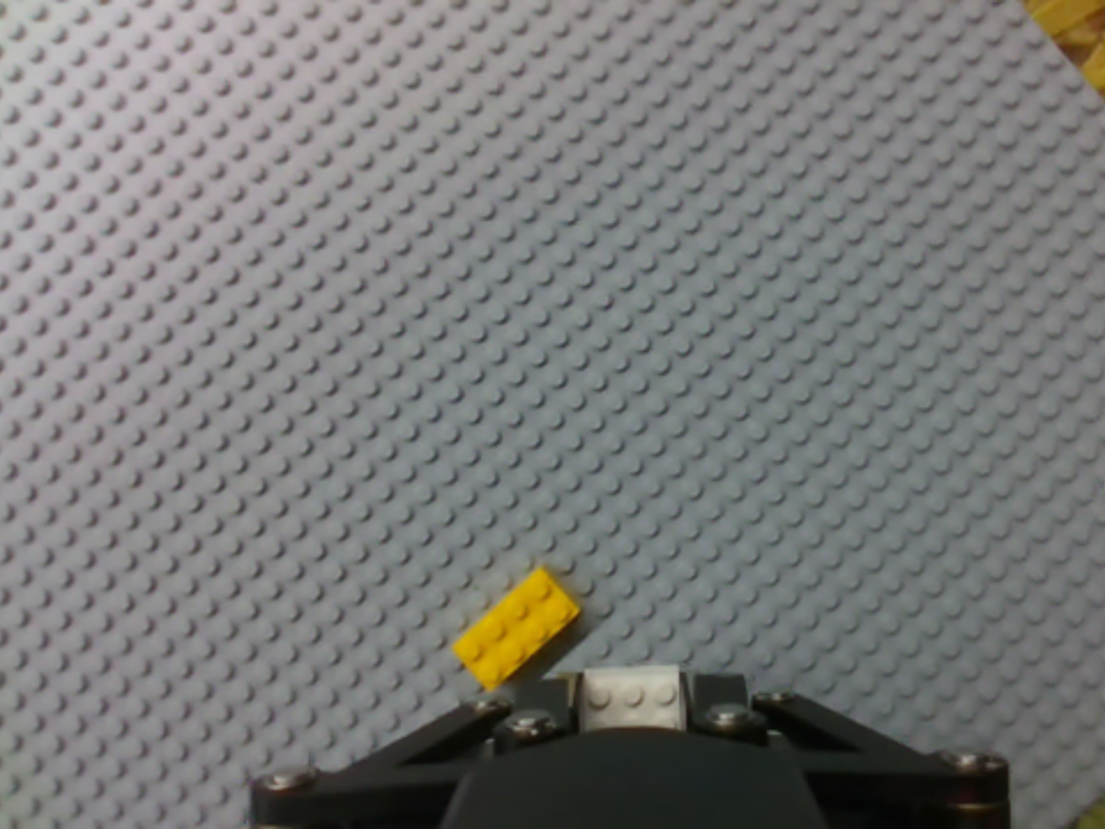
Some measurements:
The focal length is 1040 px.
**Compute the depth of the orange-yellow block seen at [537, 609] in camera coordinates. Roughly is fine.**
28 centimetres

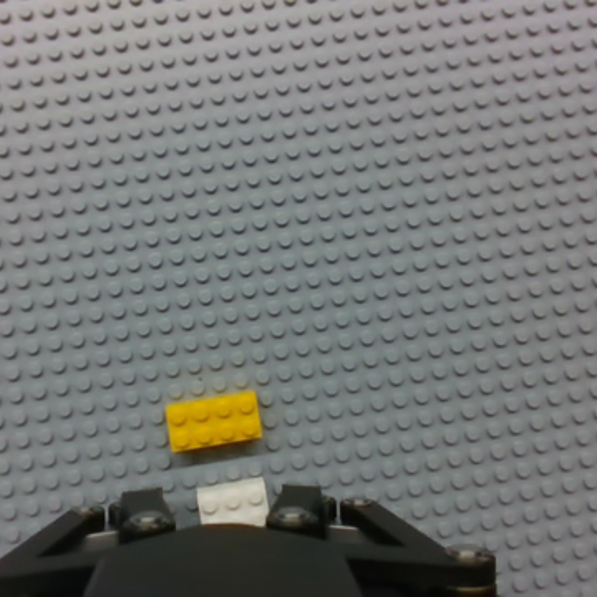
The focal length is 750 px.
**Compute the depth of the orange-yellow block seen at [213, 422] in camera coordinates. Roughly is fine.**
26 centimetres

